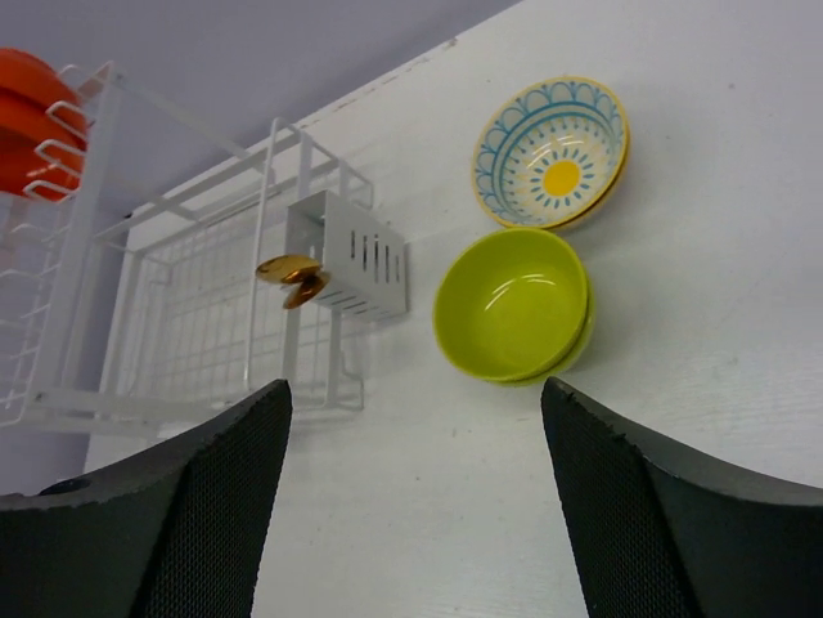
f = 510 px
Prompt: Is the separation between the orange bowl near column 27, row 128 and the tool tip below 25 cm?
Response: No.

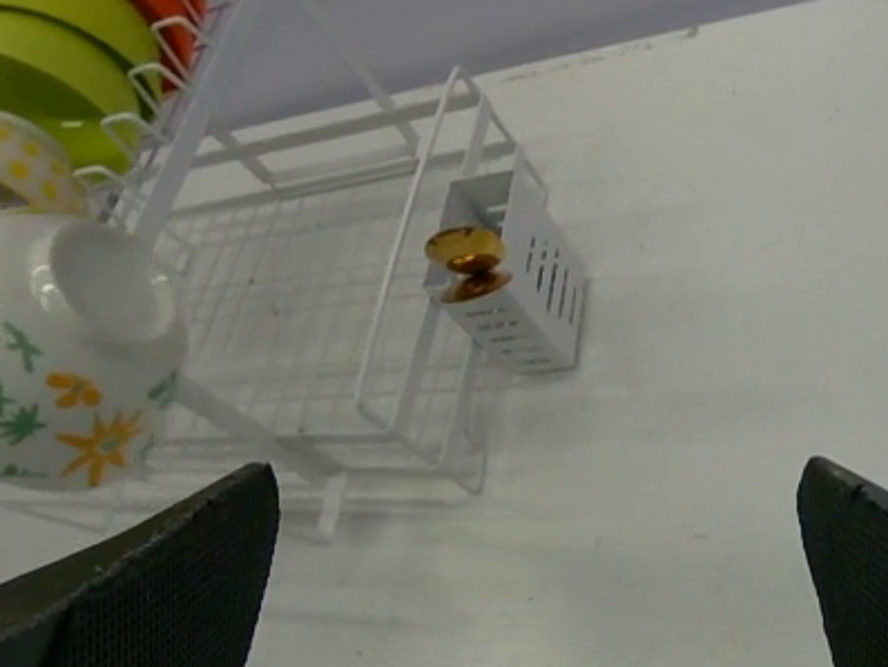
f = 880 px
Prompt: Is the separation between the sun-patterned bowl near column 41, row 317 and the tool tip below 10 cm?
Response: No.

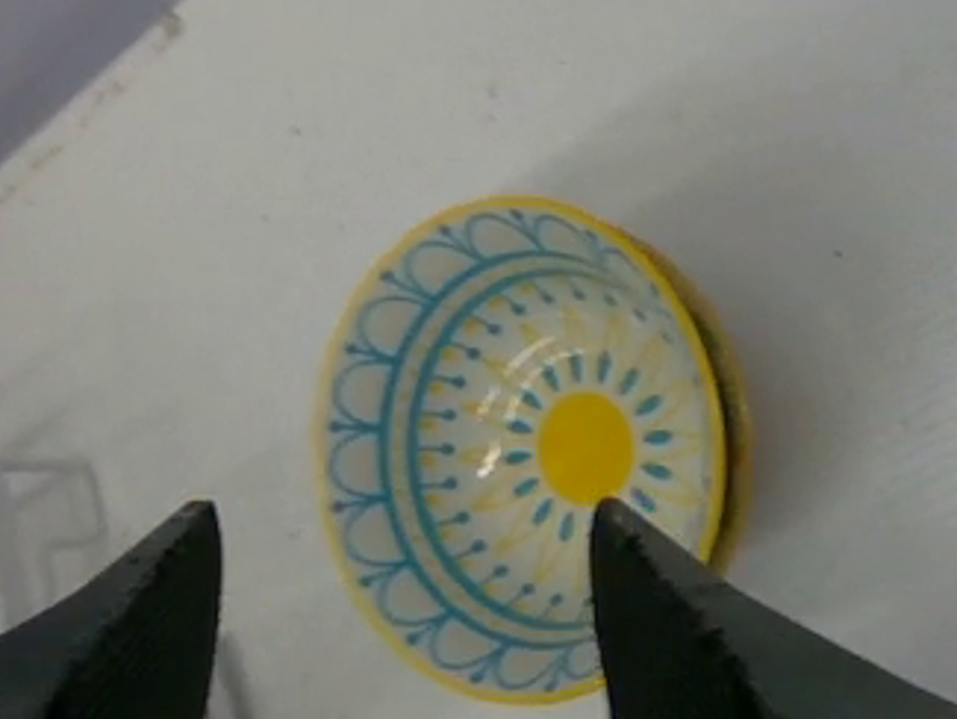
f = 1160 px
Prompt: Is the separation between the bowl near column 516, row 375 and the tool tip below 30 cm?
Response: Yes.

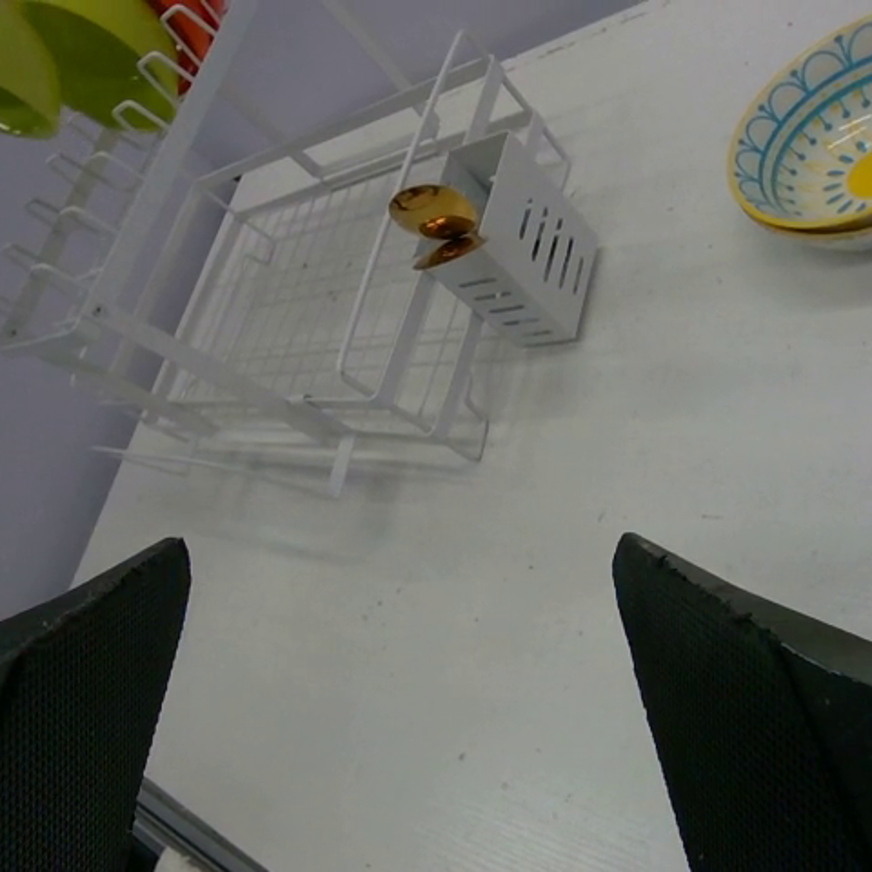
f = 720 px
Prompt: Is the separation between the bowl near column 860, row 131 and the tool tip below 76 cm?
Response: Yes.

